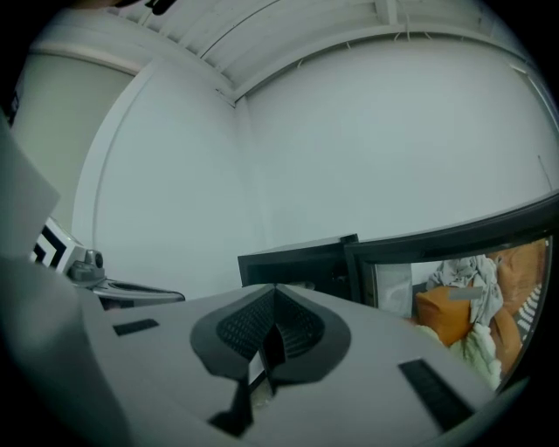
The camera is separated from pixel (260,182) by 97 cm.
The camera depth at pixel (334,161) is 72 cm.
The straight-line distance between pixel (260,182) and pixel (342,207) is 61 cm.
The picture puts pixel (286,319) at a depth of 9 cm.
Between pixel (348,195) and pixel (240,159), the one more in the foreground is pixel (348,195).
